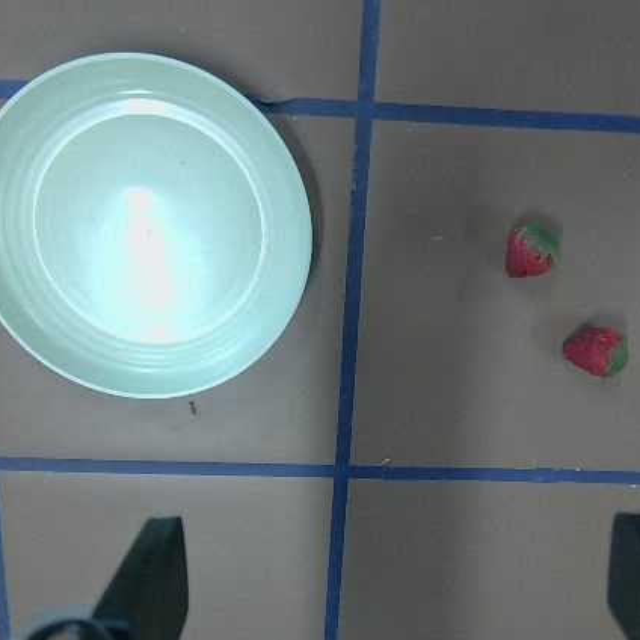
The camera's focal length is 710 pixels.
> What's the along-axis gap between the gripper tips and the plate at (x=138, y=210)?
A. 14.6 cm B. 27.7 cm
B
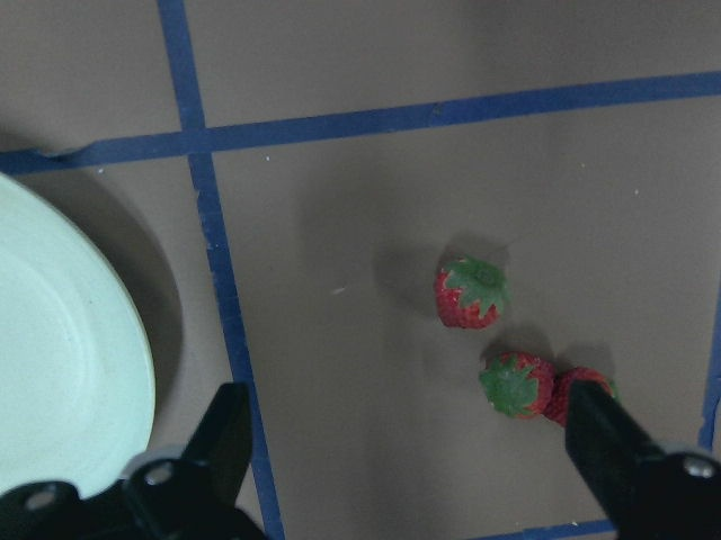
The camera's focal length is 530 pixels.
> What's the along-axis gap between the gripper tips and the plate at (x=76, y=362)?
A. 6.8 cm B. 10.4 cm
A
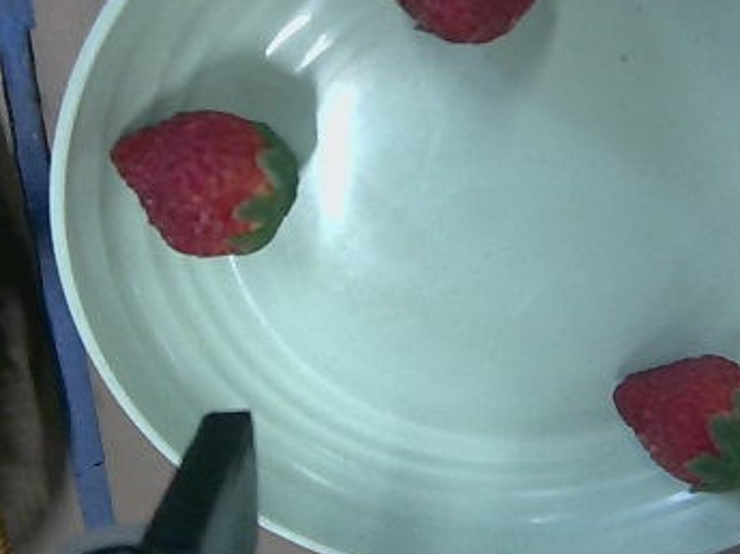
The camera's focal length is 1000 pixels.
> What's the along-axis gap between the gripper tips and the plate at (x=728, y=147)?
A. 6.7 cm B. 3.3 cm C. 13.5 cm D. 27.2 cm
A
